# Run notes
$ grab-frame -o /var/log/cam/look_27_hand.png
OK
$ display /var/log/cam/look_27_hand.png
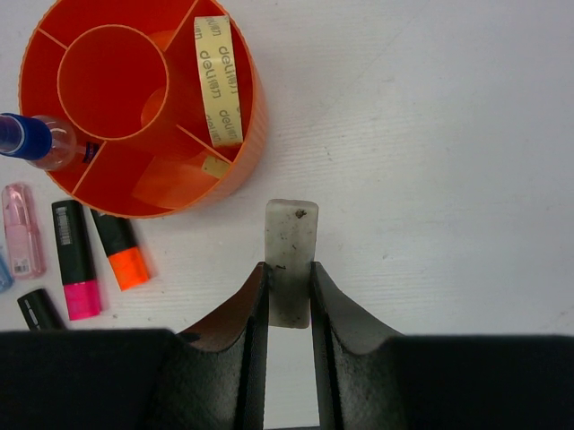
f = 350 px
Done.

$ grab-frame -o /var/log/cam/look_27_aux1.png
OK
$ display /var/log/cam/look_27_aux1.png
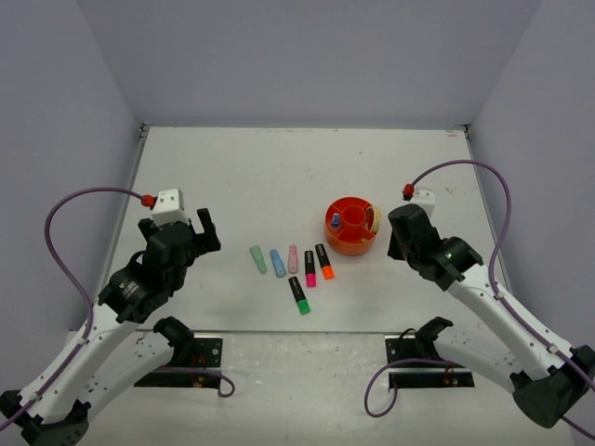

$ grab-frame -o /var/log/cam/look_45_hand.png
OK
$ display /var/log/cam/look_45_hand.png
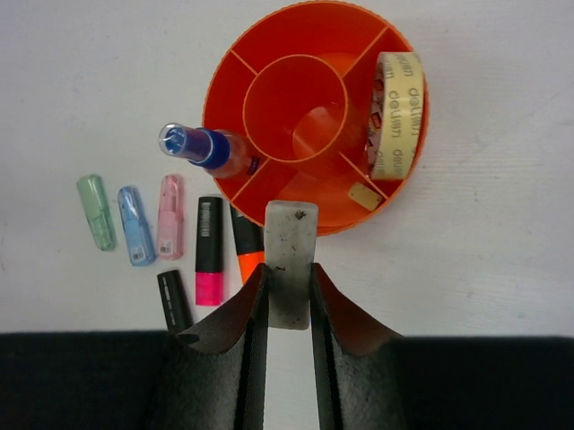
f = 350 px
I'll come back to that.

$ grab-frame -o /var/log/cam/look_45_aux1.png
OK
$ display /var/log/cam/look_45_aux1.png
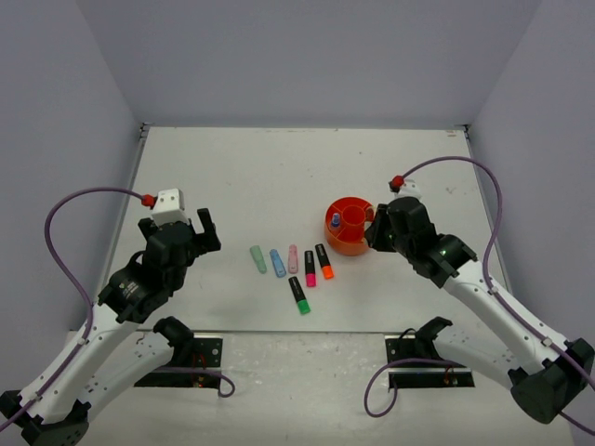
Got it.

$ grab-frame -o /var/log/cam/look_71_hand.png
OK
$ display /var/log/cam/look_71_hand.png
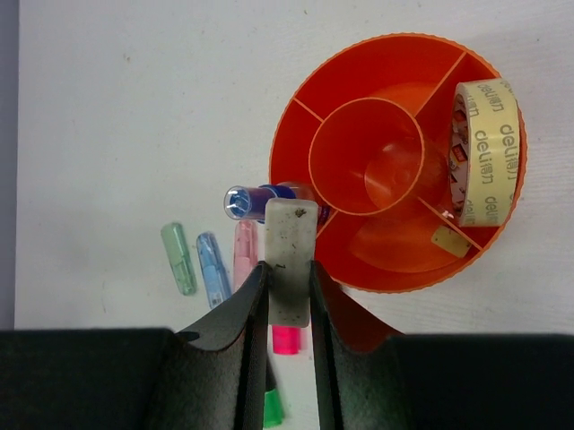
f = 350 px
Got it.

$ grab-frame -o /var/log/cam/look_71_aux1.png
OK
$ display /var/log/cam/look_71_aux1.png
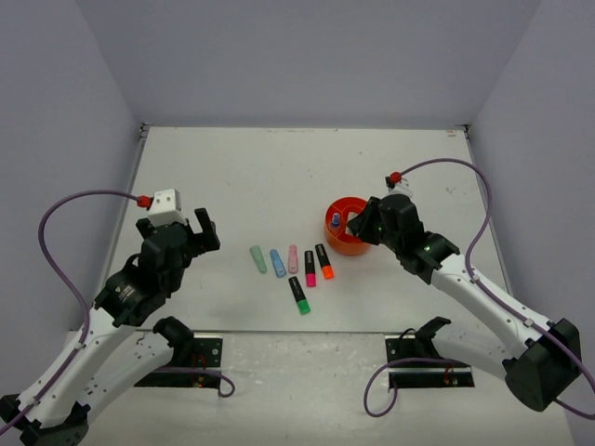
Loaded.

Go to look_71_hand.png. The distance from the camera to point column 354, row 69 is 22.7 centimetres.
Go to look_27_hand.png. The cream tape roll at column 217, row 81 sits 17.3 centimetres from the camera.
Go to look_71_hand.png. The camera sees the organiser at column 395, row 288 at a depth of 20.1 centimetres.
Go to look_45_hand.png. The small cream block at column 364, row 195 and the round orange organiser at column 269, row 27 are 13.0 centimetres apart.
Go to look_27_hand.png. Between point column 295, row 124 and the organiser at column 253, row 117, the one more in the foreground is the organiser at column 253, row 117.
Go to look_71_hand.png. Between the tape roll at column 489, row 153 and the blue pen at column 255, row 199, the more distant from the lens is the blue pen.
